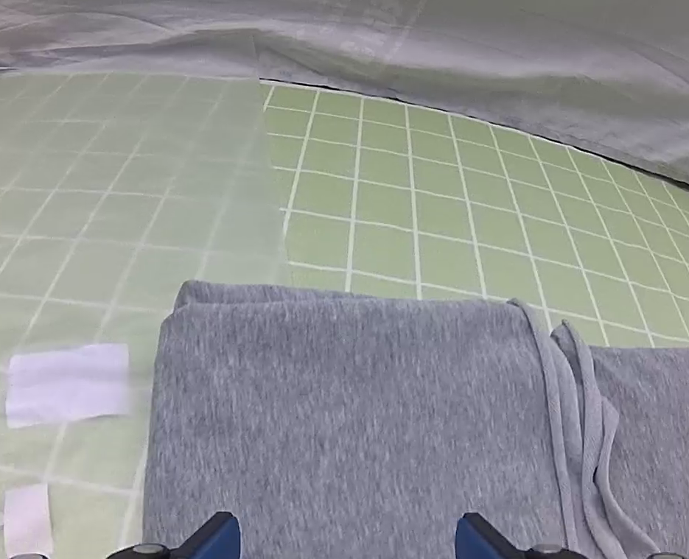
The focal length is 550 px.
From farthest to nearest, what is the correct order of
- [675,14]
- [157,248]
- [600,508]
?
[675,14] → [157,248] → [600,508]

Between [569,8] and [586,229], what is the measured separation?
0.219m

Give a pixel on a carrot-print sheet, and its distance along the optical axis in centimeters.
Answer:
(423, 6), 46.0 centimeters

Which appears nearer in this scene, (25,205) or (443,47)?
(25,205)

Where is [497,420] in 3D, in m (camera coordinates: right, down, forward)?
(0.068, 0.061, 0.232)

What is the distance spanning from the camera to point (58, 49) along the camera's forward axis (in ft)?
1.568

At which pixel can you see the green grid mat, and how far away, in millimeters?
[423, 183], 397 millimeters

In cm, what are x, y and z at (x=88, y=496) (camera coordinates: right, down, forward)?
(-10.4, 8.3, 19.2)

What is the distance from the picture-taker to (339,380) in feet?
0.732

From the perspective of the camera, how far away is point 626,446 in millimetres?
246

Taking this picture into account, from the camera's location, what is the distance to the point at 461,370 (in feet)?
0.784

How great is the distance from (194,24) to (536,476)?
48.1 centimetres

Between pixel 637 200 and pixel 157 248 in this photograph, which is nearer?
pixel 157 248

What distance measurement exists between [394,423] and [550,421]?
75 millimetres

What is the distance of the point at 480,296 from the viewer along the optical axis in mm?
317

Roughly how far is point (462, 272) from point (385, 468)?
155 mm

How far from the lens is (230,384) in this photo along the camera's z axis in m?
0.210

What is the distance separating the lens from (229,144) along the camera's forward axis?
0.396 metres

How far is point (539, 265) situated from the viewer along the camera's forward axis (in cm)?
35.2
